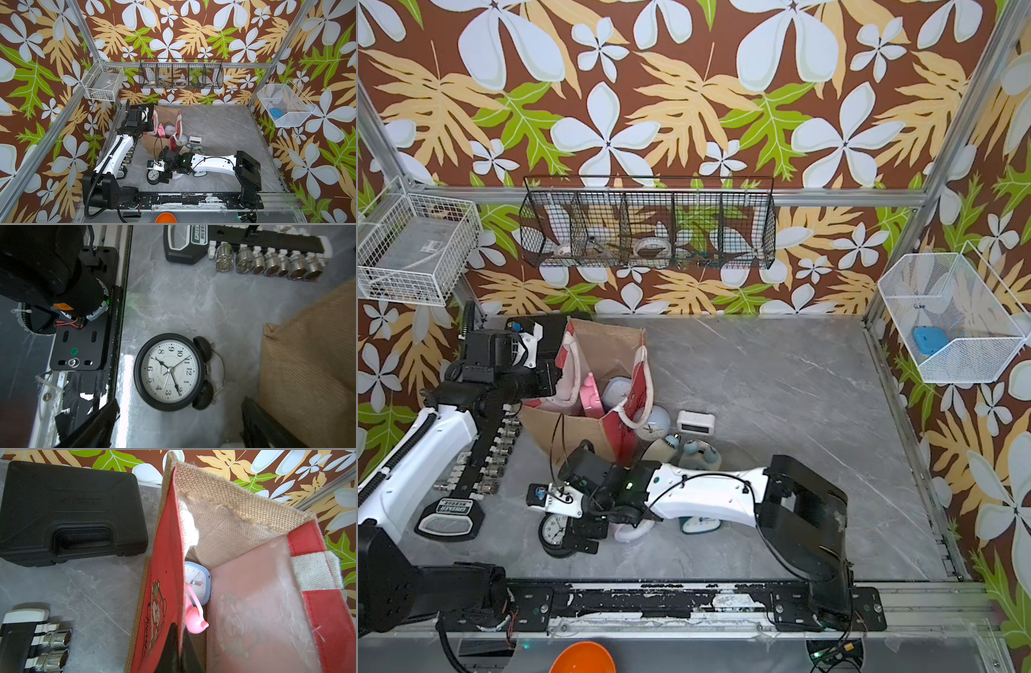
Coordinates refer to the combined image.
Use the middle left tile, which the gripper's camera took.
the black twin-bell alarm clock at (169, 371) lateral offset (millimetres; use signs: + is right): -10
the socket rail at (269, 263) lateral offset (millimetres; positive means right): +162
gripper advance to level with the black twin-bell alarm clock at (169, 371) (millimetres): 56
